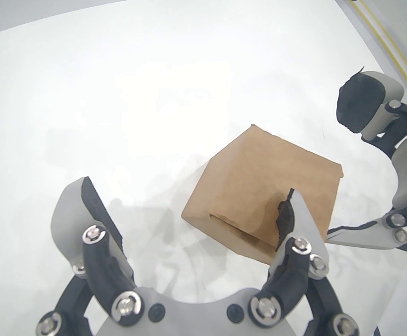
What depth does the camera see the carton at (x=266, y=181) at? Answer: 0.133 m
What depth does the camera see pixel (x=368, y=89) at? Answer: 0.150 m
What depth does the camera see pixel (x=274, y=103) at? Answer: 0.282 m
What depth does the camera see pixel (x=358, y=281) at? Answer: 0.255 m
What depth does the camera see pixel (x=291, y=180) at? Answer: 0.135 m
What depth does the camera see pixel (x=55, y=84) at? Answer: 0.180 m
